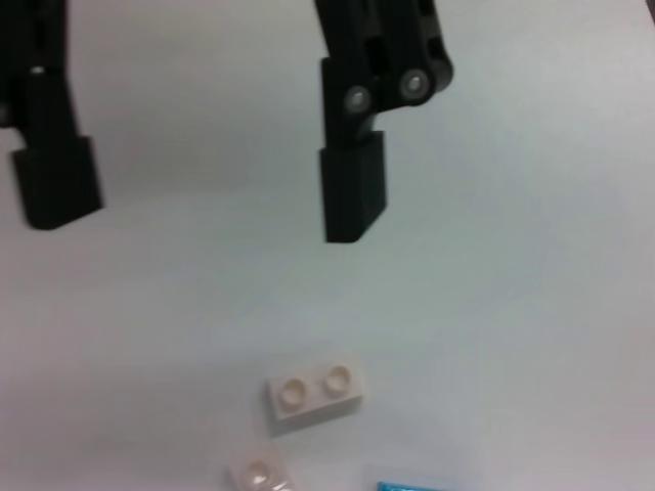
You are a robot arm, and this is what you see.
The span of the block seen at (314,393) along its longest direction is 3.2 cm.
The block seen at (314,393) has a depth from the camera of 21.6 cm.
